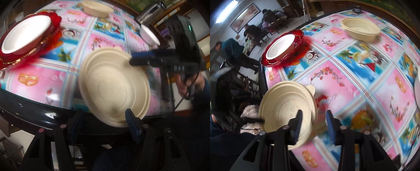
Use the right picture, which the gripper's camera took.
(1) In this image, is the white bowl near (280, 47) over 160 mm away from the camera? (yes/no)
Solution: yes
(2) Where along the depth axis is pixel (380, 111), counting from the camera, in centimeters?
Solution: 12.9 cm or so.
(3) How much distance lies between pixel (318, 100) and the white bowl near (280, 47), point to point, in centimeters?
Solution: I get 26.8 cm.
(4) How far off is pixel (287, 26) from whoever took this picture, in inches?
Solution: Pixel (287, 26) sits about 91.9 in away.
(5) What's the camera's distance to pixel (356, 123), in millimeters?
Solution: Looks like 143 mm.
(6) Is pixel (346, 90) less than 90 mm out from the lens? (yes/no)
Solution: no
